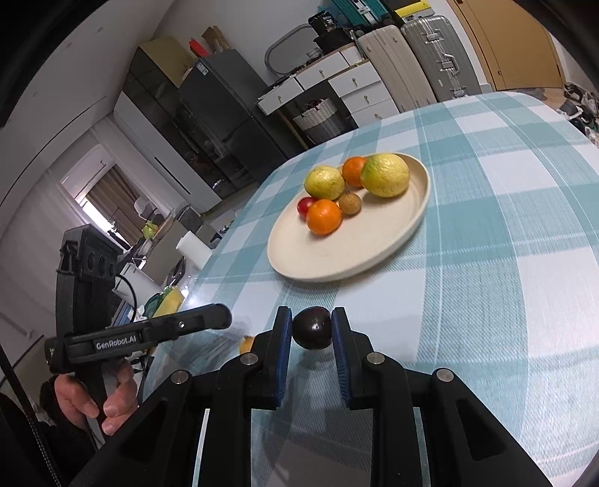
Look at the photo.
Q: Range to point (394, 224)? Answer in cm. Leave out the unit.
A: 20.8
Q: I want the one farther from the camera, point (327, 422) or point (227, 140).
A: point (227, 140)
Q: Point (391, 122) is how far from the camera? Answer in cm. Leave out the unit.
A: 39.9
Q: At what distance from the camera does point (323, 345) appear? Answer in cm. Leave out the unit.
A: 11.9
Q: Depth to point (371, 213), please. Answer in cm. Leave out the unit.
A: 24.0
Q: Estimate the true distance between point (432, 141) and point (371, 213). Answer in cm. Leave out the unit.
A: 16.9
